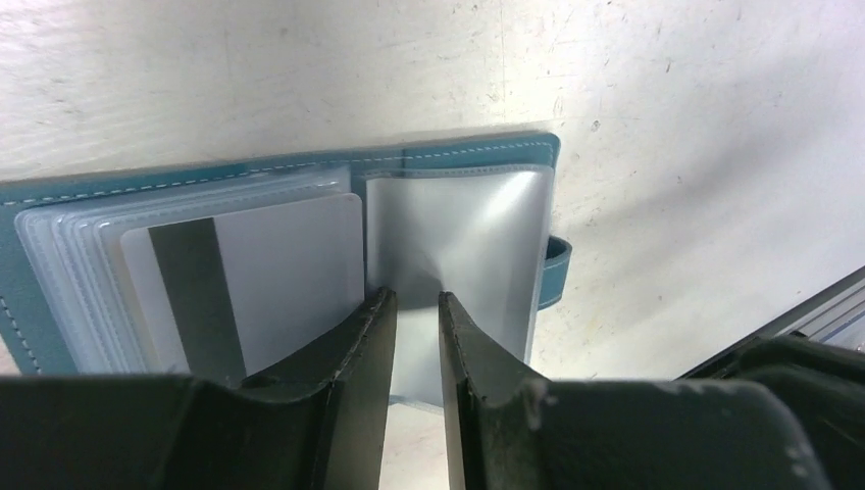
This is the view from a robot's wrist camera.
- Does the end effector have to travel left to line up with the card holder at <31, 334>? Write 1 for yes and 0 for no.
= 1
